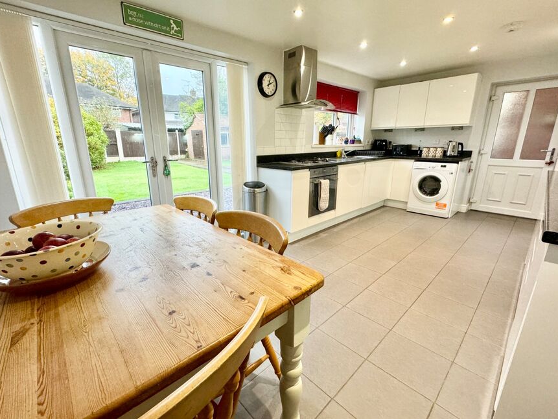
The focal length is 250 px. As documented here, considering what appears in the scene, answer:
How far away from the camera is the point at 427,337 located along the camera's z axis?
1588mm

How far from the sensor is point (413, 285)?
2.14 metres

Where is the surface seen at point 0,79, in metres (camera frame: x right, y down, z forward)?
(-1.93, -0.90, 1.60)

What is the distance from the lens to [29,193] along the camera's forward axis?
70.6 inches

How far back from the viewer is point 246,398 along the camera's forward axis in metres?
1.18

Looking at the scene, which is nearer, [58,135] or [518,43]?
[58,135]

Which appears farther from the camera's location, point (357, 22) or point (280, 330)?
point (357, 22)

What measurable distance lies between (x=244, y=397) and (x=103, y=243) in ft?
3.17

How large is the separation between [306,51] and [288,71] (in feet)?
1.02

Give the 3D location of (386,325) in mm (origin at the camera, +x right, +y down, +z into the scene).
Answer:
(708, 774, 1674)

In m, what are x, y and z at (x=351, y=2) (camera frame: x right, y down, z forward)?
(0.60, -1.73, 2.10)

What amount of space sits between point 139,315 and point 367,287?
191cm

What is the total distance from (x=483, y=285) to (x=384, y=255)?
0.80 metres

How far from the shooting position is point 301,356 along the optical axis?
0.81m

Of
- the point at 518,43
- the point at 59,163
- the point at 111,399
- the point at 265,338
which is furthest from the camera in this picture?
the point at 518,43

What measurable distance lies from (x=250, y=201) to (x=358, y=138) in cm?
293

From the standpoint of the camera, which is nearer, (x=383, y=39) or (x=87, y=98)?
(x=87, y=98)

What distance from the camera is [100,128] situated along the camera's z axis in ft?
6.98

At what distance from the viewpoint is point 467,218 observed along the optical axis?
3952 millimetres

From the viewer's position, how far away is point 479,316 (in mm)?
1797

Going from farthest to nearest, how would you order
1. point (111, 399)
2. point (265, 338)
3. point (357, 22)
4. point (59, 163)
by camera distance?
1. point (357, 22)
2. point (59, 163)
3. point (265, 338)
4. point (111, 399)

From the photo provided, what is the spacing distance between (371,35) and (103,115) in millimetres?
2868

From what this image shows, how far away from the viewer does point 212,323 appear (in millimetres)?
560
